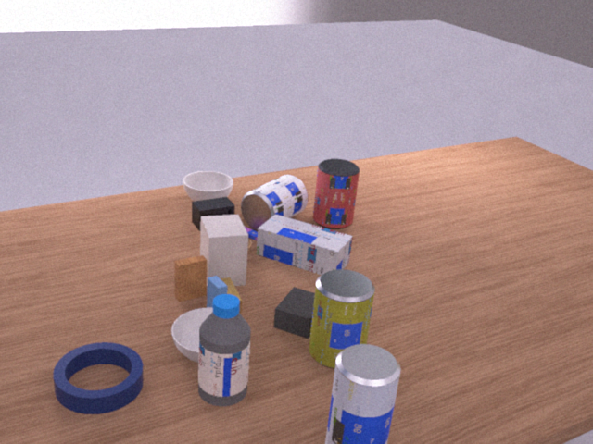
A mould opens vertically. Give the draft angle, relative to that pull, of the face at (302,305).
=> about 90°
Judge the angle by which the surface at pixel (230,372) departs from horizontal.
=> about 90°
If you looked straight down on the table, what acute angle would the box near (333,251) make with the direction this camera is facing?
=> about 67°
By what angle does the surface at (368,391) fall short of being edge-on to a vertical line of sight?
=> about 0°
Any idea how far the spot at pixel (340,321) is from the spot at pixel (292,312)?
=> about 10.6 cm
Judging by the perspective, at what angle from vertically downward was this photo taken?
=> about 63°
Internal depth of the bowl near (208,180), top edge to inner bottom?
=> about 4.0 cm
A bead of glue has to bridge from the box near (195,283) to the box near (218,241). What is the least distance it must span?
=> about 1.0 cm
